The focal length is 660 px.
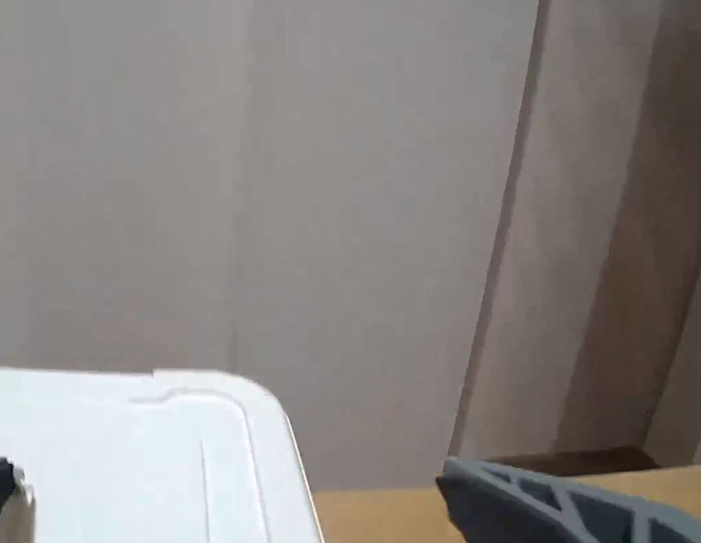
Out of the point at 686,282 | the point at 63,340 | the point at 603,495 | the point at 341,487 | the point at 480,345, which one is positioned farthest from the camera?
the point at 686,282

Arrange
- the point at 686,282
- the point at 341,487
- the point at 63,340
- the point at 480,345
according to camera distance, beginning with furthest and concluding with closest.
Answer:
the point at 686,282
the point at 480,345
the point at 341,487
the point at 63,340

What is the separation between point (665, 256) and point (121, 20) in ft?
5.014

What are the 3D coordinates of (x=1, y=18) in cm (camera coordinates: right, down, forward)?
(-65.6, -49.2, 114.4)

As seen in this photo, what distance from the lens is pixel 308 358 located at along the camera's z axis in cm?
139.3

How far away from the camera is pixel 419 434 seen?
1554mm

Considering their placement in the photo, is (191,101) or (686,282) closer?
(191,101)

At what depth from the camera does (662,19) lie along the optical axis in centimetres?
161.8

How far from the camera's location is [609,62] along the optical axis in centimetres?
160.8

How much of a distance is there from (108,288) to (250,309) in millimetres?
328

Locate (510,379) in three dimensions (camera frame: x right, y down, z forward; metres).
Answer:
(0.444, 0.294, 1.835)

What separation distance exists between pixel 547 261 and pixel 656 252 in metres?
0.350

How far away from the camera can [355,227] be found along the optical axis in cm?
132.2

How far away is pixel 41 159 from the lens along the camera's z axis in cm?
125.4

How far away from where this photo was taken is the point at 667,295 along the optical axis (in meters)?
1.916

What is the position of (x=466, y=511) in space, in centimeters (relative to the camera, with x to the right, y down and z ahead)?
(1.9, 3.9, 10.7)

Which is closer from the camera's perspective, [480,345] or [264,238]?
[264,238]

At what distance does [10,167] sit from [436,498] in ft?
3.706

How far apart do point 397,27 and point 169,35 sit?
0.446 metres

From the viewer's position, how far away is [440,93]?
50.43 inches

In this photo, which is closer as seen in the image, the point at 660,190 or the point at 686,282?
the point at 660,190

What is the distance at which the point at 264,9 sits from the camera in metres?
1.281

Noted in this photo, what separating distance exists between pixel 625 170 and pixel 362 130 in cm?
82.4
